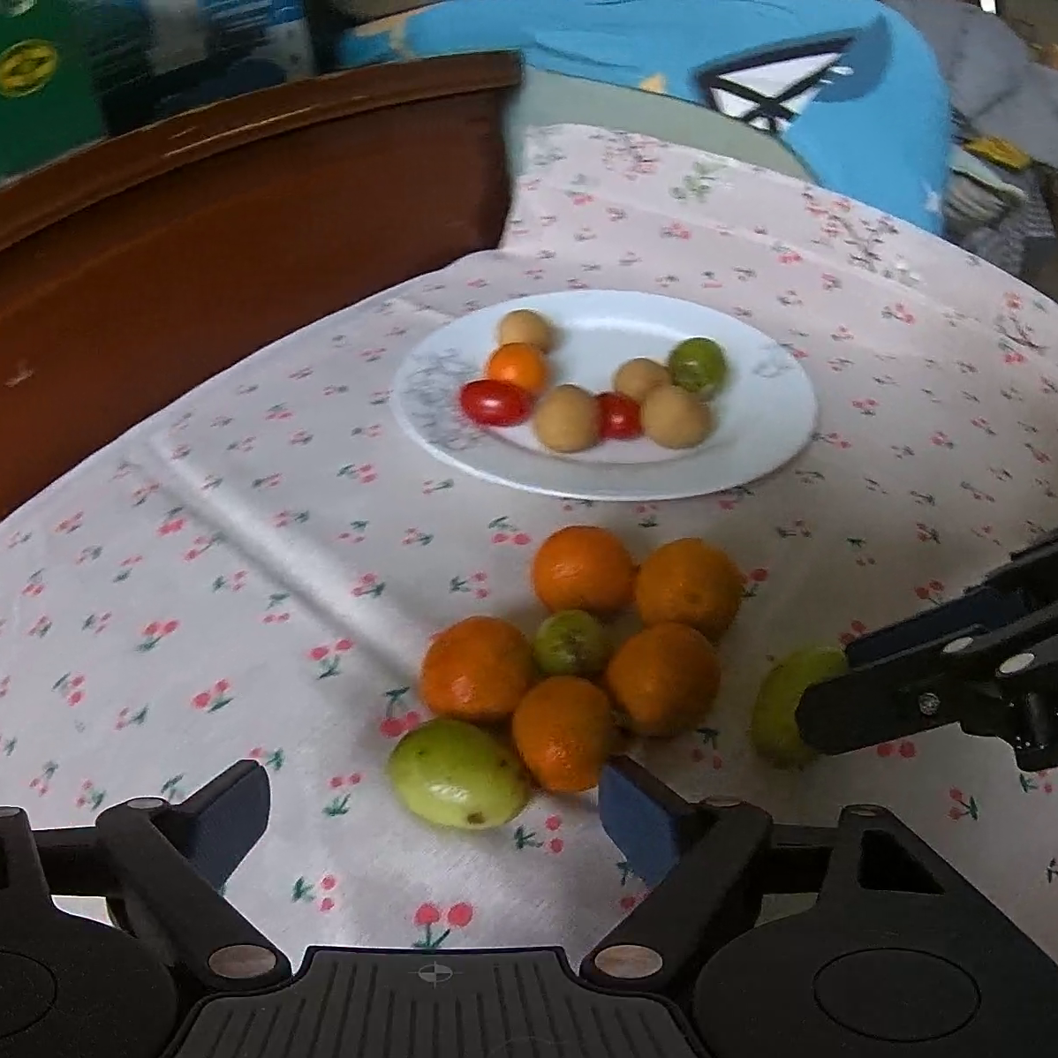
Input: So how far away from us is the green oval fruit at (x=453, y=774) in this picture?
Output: About 16.2 cm.
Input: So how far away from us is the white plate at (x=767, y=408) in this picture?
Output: About 26.9 cm.
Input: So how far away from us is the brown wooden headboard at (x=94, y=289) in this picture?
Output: About 29.0 cm.
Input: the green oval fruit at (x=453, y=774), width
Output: About 3.5 cm.
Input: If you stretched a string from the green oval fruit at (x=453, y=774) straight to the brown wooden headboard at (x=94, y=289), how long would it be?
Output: About 31.4 cm.
